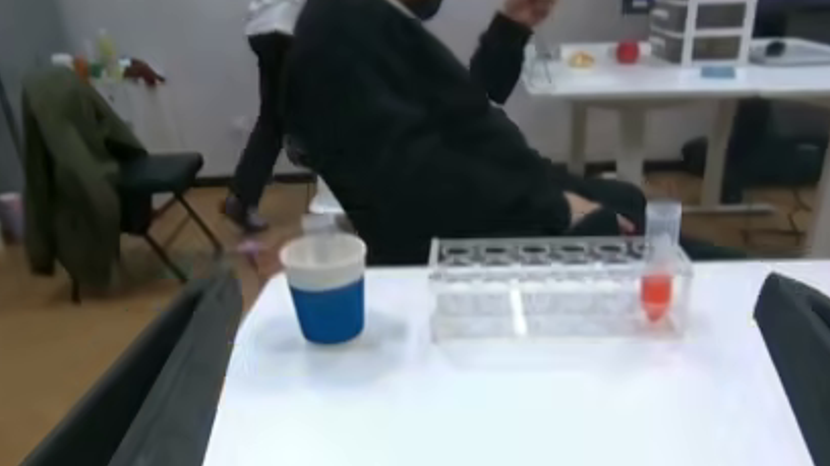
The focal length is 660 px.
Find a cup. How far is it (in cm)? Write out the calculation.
Pixel: (324, 257)
Opposite edges: (322, 235), (322, 342)
Size in the image = 342 - 235 = 107 px
True size ~ 9.8 cm
Depth = focal length * true size / size in the image = 660 * 9.8 / 107 = 60.4 cm
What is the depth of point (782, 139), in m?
3.168
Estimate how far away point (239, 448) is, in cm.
49.1
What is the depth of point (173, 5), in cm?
312.4
